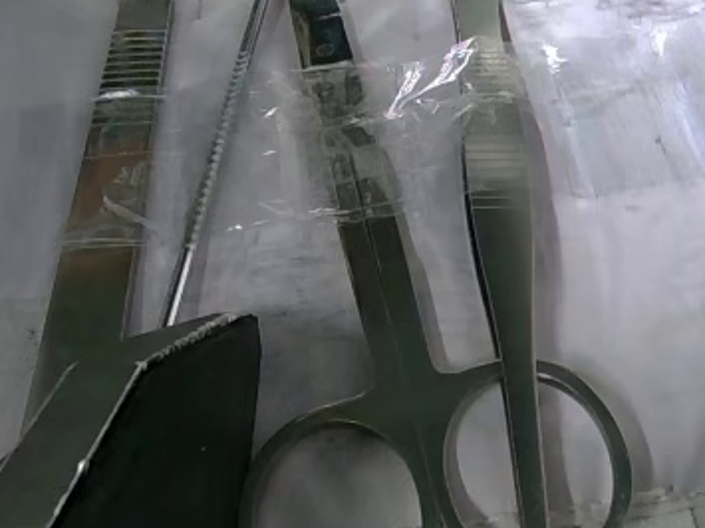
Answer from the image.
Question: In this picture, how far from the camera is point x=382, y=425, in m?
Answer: 0.10 meters

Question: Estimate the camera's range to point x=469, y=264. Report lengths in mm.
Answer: 110 millimeters

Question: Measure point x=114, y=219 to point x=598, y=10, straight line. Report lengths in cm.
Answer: 9 centimeters

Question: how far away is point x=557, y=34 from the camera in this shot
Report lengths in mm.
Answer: 135 millimeters

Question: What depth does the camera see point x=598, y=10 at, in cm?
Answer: 14 centimeters

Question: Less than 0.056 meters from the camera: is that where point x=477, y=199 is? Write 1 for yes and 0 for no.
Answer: 0

